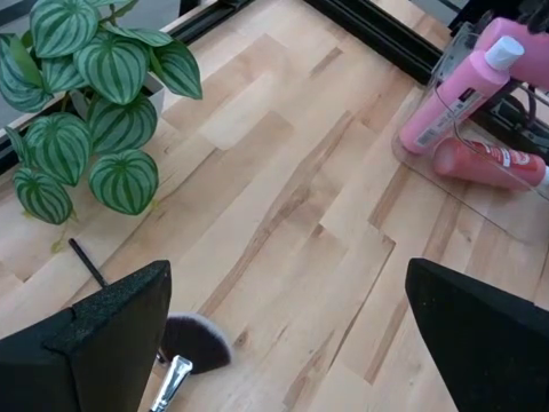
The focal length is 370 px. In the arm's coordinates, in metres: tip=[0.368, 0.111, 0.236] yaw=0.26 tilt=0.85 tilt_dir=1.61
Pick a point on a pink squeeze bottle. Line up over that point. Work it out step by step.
Pink squeeze bottle: pixel (477, 79)
Spot straight below the gripper: (200, 356)
Offset right in the image ≈ 0.254 m
Offset up in the image ≈ 0.263 m
Image right, in the arm's axes = (cos(yaw), sin(yaw)) = (cos(0.26), sin(0.26)) = (0.966, 0.257)
Image up, in the arm's axes = (-sin(yaw), cos(yaw)) = (-0.257, 0.966)
Move = offset right × image right + offset up × image up = 0.254 × (0.966, 0.257) + 0.263 × (-0.257, 0.966) = (0.178, 0.319) m
Goal = tip + move = (0.368, 0.111) + (0.178, 0.319) = (0.546, 0.430) m
Distance to move = √(0.178² + 0.319²) = 0.365 m
Lined up already (within 0.02 m)? 0.365 ≥ 0.02, so no
